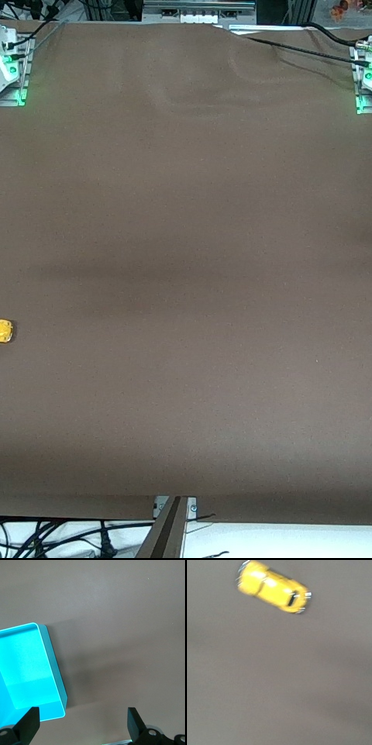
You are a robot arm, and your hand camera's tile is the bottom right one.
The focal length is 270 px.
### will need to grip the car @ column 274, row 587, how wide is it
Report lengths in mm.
Something like 48 millimetres.

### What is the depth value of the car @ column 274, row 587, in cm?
The car @ column 274, row 587 sits about 39.5 centimetres away.

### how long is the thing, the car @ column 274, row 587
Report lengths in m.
Roughly 0.122 metres.

